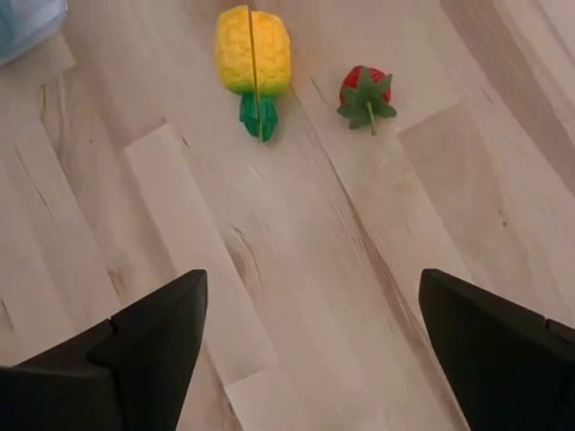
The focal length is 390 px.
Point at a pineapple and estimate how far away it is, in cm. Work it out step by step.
Pixel: (271, 36)
Edge pixels: (218, 73), (290, 73)
Size in pixels = 290 - 218 = 72 px
True size ≈ 4.5 cm
Depth = focal length × true size / size in pixels = 390 × 4.5 / 72 = 24.4 cm
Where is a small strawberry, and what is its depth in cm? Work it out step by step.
Pixel: (364, 91)
Edge pixels: (361, 126), (377, 69)
Size in pixels = √((377 - 361)² + (126 - 69)²) = 59 px
True size ≈ 3.5 cm
Depth = focal length × true size / size in pixels = 390 × 3.5 / 59 = 23.1 cm
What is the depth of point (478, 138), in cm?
25.2
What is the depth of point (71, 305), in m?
0.29
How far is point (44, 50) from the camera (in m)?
0.30
